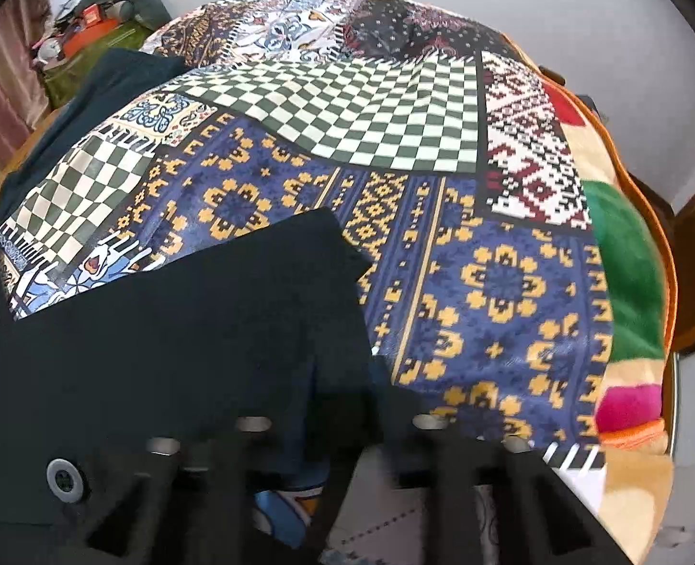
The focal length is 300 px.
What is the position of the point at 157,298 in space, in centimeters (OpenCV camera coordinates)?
(-9.3, 0.7, 12.4)

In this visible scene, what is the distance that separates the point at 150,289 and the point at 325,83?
0.794 ft

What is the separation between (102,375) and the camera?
0.098 m

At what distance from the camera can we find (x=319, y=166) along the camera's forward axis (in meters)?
0.194

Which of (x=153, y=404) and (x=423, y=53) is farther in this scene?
(x=423, y=53)

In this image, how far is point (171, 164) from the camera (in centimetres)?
15.2

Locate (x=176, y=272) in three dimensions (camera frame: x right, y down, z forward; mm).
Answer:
(-88, -6, 134)

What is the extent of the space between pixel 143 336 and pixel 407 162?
0.617 ft

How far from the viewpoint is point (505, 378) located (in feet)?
0.330

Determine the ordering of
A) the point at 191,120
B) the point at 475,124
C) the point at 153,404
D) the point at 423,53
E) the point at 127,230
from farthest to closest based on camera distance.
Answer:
1. the point at 423,53
2. the point at 475,124
3. the point at 191,120
4. the point at 127,230
5. the point at 153,404

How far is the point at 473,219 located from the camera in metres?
0.150

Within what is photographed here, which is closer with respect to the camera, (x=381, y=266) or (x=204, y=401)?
(x=204, y=401)

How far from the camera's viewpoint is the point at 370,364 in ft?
0.374

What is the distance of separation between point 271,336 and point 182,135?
150 millimetres

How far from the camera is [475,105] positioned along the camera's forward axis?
0.208 metres

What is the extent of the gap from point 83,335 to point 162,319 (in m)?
0.051

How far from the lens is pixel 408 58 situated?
0.887 ft

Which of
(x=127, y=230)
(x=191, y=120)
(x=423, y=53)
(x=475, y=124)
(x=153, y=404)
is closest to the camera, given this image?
(x=153, y=404)

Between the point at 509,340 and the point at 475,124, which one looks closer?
the point at 509,340

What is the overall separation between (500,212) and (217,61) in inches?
18.45

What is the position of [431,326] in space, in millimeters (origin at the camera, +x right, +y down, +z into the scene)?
(36, 18, 122)

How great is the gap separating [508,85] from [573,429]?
0.959ft

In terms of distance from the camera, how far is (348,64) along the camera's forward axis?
0.895 ft
